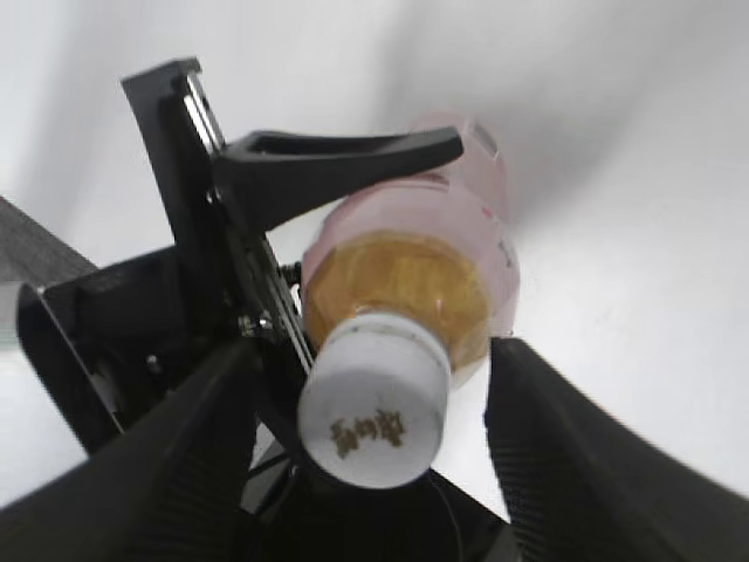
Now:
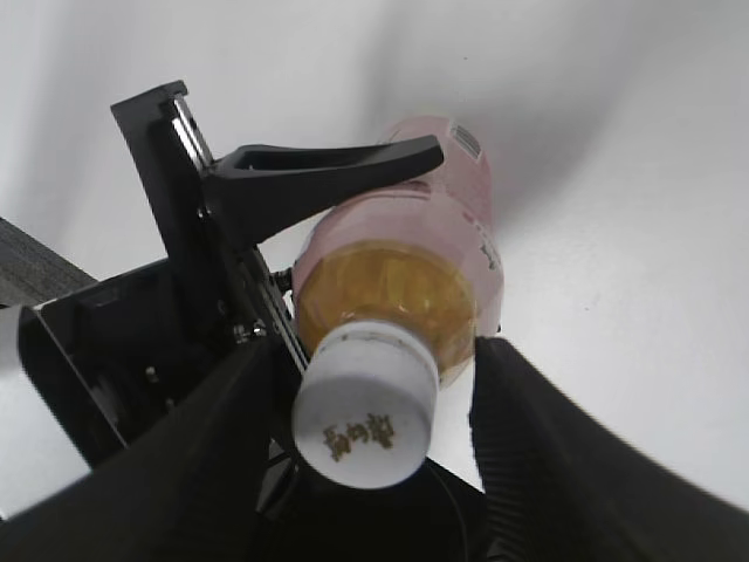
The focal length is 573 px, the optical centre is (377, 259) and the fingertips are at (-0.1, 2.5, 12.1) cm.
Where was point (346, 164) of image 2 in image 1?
[363, 152]
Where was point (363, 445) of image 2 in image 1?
[371, 442]
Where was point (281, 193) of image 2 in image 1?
[294, 179]
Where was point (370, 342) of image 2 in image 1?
[382, 335]
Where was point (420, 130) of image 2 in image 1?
[437, 126]
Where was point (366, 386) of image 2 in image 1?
[377, 380]
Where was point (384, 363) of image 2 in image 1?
[396, 358]
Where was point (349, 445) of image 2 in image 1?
[356, 441]
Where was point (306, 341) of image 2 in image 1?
[312, 334]
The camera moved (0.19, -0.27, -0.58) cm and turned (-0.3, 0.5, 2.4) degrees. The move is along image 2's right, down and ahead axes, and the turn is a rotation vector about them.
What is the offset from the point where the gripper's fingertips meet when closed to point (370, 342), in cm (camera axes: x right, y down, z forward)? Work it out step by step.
In image 1: (382, 335)
Lens distortion: small
With the camera's turn undone = (382, 335) rotated by (0.3, -0.5, -2.4) degrees = (380, 332)
Disparity in x = 380 − 370 = 10 px
Pixels from centre = 380 − 377 = 3 px
Depth = (focal length × move right − pixels from centre × move ahead) / disparity = (573 × 0.19 − 3 × (-0.58)) / 10 = (108.87 − (-1.74)) / 10 = 110.61 / 10 = 11.1 cm
Right of the camera = (x − centre x) × depth / focal length = (370 − 377) × 11.1 / 573 = -0.1 cm
Down from the camera = (y − centre y) × depth / focal length = (342 − 259) × 11.1 / 573 = 1.6 cm
Offset = (right, down, depth) − fingertips = (-0.1, 1.6, 11.1) − (-0.1, 2.5, 12.1) = (0.0, -0.9, -1.0) cm
Is that point where the fingertips would close? maybe
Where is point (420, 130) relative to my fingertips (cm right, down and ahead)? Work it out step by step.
In image 1: (437, 126)
Lens distortion: small
With the camera's turn undone = (437, 126) rotated by (0.3, -0.5, -2.4) degrees = (426, 121)
Disparity in y = 121 − 130 = -9 px, too small to triangulate
Depth ≈ 27.7 cm
Right of the camera = (x − centre x) × depth / focal length = (420 − 377) × 27.7 / 573 = 2.1 cm
Down from the camera = (y − centre y) × depth / focal length = (130 − 259) × 27.7 / 573 = -6.2 cm
Offset = (right, down, depth) − fingertips = (2.1, -6.2, 27.7) − (-0.1, 2.5, 12.1) = (2.2, -8.7, 15.6) cm
Is that point where the fingertips would close? no
